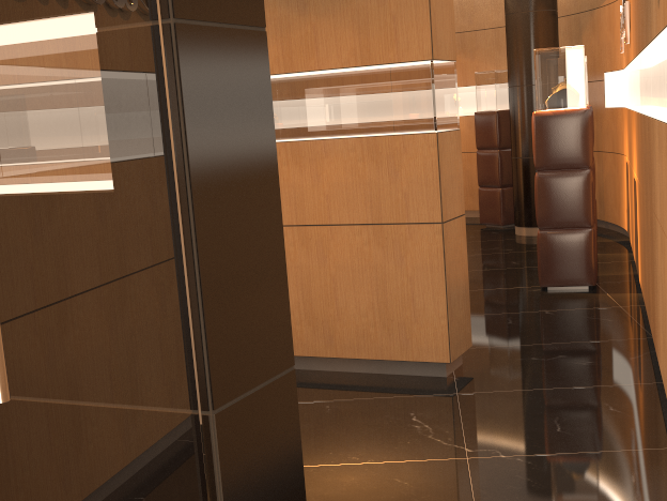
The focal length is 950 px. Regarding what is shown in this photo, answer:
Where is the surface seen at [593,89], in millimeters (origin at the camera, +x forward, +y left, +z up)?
(11294, -3120, 1928)

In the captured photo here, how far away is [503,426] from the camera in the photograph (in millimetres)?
4684

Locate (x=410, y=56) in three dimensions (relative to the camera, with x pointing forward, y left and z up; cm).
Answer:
(535, -44, 109)

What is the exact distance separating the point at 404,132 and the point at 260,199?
125 inches

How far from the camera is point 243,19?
7.57ft

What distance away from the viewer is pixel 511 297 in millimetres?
7809

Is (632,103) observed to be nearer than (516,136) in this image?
Yes

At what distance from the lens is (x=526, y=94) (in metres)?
11.0

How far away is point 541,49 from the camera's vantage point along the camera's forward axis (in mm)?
7672

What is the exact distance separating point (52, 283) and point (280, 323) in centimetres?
91

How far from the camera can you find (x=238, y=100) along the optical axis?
229 cm

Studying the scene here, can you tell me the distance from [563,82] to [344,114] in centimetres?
280

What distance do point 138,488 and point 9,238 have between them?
628mm

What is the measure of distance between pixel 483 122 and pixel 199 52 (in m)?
10.3

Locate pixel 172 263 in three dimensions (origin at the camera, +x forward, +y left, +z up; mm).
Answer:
(2071, 349, -29)

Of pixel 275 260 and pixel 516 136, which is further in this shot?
pixel 516 136

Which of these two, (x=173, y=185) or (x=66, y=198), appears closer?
(x=66, y=198)

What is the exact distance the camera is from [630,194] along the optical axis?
9185 millimetres

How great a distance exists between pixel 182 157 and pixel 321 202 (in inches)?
144

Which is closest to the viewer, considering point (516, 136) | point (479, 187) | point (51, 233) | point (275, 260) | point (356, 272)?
point (51, 233)

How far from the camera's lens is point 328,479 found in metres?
4.19

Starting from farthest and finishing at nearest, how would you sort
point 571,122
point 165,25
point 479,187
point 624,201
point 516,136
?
point 479,187 > point 516,136 > point 624,201 > point 571,122 > point 165,25

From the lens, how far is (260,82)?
93.6 inches
